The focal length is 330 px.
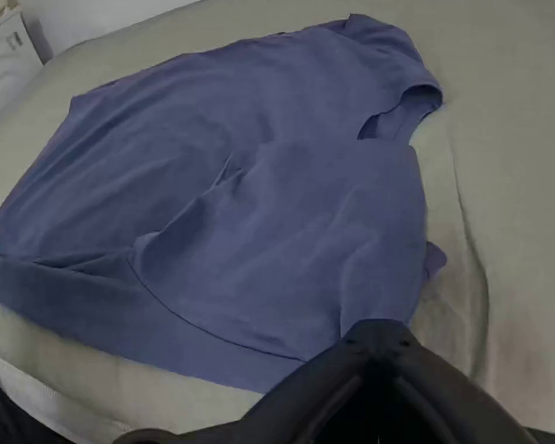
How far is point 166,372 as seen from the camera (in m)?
0.219

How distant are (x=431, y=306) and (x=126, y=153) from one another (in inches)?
14.34

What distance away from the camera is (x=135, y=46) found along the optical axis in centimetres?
79.0

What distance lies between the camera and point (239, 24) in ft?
2.031

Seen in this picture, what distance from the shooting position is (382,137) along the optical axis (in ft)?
0.892

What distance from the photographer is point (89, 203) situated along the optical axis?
330 mm

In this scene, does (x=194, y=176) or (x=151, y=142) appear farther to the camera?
(x=151, y=142)

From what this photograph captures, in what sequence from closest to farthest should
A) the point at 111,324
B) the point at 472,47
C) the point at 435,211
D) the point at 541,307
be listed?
1. the point at 541,307
2. the point at 435,211
3. the point at 111,324
4. the point at 472,47

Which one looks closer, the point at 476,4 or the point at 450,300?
the point at 450,300

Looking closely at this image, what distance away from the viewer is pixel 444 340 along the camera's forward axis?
0.538 ft

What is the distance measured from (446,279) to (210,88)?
36.3 centimetres

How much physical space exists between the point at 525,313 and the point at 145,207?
0.321m

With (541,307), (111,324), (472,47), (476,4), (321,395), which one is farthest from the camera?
(476,4)

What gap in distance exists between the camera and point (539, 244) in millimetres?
167

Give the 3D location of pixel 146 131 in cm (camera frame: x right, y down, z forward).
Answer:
(-17.0, -10.5, 39.9)

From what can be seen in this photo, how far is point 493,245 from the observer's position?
0.594 ft

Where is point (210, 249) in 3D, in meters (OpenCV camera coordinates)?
(-0.050, 0.021, 0.250)

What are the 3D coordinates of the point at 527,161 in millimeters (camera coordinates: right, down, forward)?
(191, -44, 204)

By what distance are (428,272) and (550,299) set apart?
0.079m

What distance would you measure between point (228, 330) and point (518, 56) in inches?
16.01

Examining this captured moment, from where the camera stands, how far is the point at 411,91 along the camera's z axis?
0.965ft

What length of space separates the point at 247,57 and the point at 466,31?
309mm

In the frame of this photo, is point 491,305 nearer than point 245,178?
Yes
